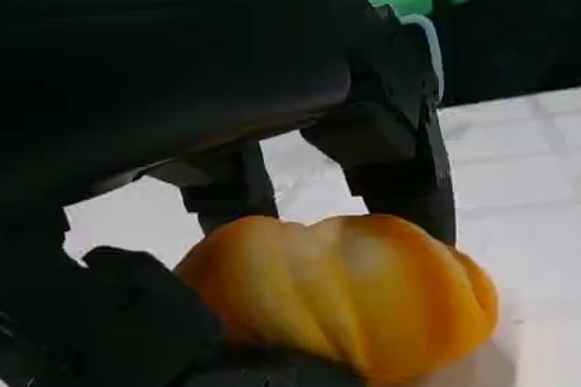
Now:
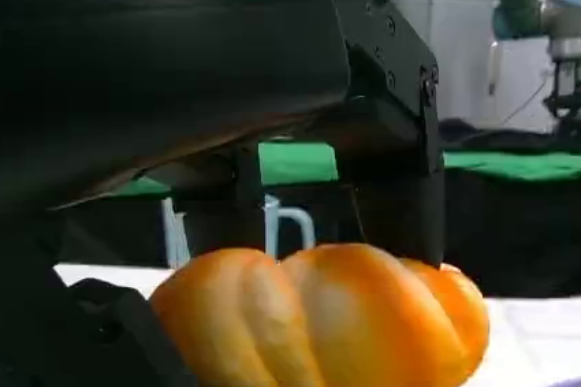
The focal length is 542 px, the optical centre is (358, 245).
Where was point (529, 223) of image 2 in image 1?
out of view
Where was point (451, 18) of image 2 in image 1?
out of view
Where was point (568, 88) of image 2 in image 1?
out of view
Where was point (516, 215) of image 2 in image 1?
out of view
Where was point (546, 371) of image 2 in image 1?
out of view
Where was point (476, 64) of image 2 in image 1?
out of view
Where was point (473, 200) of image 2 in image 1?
out of view
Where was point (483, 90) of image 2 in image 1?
out of view
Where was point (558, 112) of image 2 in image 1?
out of view
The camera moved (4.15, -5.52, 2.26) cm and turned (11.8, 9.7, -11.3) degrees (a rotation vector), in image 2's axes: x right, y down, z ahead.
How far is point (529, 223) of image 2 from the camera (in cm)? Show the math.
Same point in image 1: out of view, so can't triangulate
Depth ≈ 75.5 cm
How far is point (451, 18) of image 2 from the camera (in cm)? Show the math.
Same point in image 1: out of view, so can't triangulate
Depth ≈ 181.7 cm
